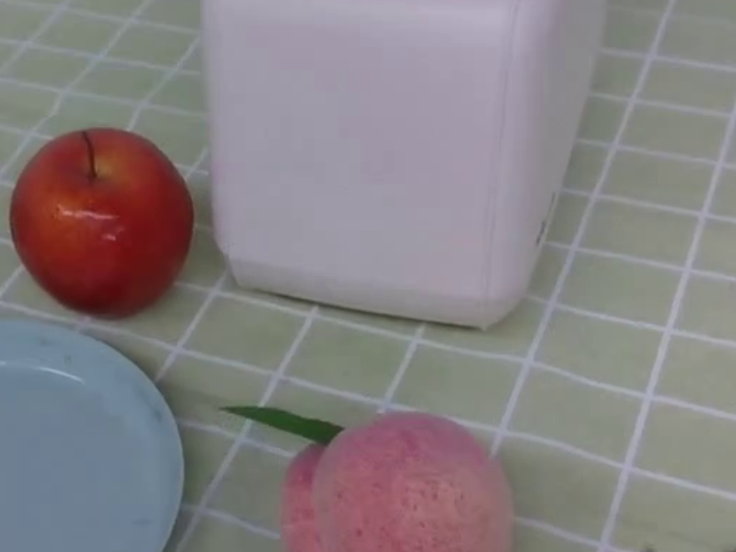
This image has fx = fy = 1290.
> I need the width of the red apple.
8.1 centimetres.
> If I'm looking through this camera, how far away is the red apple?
53.7 centimetres.
